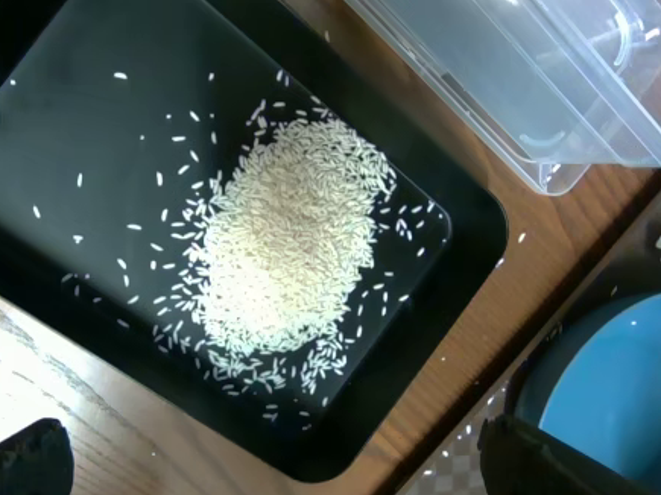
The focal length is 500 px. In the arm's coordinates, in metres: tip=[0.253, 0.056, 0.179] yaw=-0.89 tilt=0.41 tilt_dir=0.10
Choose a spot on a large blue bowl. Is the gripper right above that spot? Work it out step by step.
Large blue bowl: at (652, 397)
Going straight down, the gripper lands at: (194, 291)
Error right in the image: about 0.321 m
Error up in the image: about -0.085 m
Image right, in the arm's axes = (cos(yaw), sin(yaw)) = (cos(-0.89), sin(-0.89)) = (0.629, -0.777)
Image up, in the arm's axes = (-sin(yaw), cos(yaw)) = (0.777, 0.629)
Move = error right * image right + error up * image up = 0.321 * (0.629, -0.777) + (-0.085) * (0.777, 0.629) = (0.136, -0.303) m
Goal = tip + move = (0.253, 0.056) + (0.136, -0.303) = (0.389, -0.247) m
Distance to move = sqrt(0.136^2 + (-0.303)^2) = 0.332 m
Lined up (within 0.02 m)? 0.332 >= 0.02, so no
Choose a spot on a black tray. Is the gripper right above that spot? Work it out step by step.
Black tray: at (20, 116)
Going straight down, the gripper lands at: (194, 291)
Error right in the image: about -0.086 m
Error up in the image: about 0.092 m
Image right, in the arm's axes = (cos(yaw), sin(yaw)) = (cos(-0.89), sin(-0.89)) = (0.629, -0.777)
Image up, in the arm's axes = (-sin(yaw), cos(yaw)) = (0.777, 0.629)
Move = error right * image right + error up * image up = -0.086 * (0.629, -0.777) + 0.092 * (0.777, 0.629) = (0.017, 0.125) m
Goal = tip + move = (0.253, 0.056) + (0.017, 0.125) = (0.270, 0.181) m
Distance to move = sqrt(0.017^2 + 0.125^2) = 0.126 m
Lined up (within 0.02 m)? 0.126 >= 0.02, so no
